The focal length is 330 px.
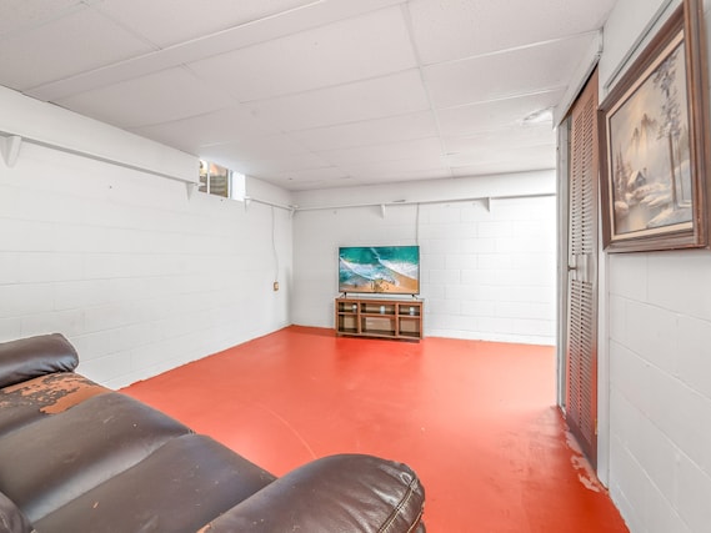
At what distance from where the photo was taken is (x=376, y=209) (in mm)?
5414

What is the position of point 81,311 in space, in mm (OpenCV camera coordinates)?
(-2316, 380, 2674)

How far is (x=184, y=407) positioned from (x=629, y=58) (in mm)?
3443

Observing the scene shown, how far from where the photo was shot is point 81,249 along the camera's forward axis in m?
2.69

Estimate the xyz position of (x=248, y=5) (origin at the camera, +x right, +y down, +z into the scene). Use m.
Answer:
(-0.51, -1.22, 1.52)

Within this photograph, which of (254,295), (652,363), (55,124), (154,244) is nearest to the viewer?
(652,363)

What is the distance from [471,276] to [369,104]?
3.22 m

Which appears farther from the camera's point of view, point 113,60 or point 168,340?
point 168,340

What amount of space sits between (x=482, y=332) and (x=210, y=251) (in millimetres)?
3943

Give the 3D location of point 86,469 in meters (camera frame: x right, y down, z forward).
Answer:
(-0.90, 0.68, 1.06)

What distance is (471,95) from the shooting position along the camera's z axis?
2476mm

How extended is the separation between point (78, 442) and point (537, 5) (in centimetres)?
273

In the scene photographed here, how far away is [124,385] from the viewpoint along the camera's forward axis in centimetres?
297

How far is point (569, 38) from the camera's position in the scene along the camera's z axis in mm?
1888

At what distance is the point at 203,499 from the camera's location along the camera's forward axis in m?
0.94

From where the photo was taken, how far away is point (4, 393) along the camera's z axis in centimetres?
158

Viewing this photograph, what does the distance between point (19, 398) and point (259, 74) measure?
2216 mm

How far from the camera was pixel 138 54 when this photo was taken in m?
1.85

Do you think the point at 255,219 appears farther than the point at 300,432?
Yes

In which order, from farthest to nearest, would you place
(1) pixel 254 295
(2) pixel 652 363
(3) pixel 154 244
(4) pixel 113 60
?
(1) pixel 254 295
(3) pixel 154 244
(4) pixel 113 60
(2) pixel 652 363

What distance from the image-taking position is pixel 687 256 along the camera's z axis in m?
1.13

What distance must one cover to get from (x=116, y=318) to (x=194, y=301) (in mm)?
910

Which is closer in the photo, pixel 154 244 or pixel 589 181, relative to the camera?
pixel 589 181
